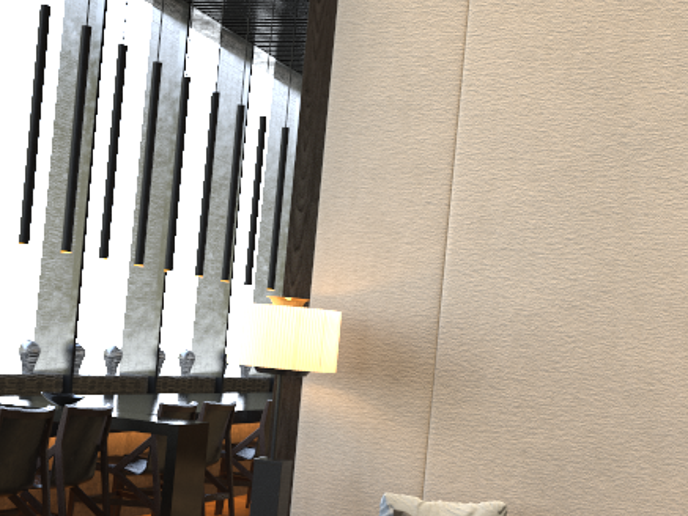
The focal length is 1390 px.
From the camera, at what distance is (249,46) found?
1324 cm

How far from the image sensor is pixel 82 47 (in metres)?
7.71

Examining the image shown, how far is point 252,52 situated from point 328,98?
829 centimetres

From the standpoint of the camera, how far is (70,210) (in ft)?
25.1

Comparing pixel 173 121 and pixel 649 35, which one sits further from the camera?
pixel 173 121

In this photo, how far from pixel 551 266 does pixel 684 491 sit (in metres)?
0.85

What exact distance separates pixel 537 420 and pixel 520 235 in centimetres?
63

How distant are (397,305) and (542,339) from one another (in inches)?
20.3

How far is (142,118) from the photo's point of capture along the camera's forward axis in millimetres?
11849

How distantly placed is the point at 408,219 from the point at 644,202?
0.80m

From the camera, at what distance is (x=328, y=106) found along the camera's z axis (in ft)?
16.8

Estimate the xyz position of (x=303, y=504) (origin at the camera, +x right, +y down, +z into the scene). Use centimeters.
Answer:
(-15, 89, 500)

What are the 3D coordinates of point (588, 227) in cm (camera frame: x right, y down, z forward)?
(81, -10, 479)

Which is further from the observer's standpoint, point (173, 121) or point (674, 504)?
point (173, 121)

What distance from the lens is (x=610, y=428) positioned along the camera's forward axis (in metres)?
4.71

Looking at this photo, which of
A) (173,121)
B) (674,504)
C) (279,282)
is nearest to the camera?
(674,504)

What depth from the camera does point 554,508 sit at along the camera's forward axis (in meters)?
4.74

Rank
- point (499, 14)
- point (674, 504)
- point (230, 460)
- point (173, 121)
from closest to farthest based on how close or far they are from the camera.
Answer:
point (674, 504) → point (499, 14) → point (230, 460) → point (173, 121)

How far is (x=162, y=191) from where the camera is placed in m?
11.7

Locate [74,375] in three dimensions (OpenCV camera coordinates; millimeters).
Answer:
(-2036, 886, 10399)

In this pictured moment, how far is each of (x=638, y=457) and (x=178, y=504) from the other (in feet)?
8.59

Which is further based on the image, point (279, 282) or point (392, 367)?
point (279, 282)

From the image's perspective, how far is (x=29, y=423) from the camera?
5731 mm
